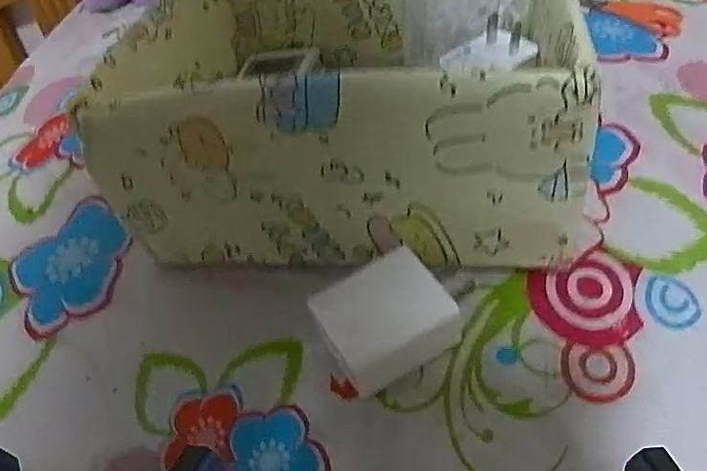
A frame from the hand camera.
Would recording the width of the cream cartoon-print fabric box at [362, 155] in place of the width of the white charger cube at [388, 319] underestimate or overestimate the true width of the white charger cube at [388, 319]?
Overestimate.
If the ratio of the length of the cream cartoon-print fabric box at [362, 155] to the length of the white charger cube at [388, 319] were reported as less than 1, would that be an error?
Yes.
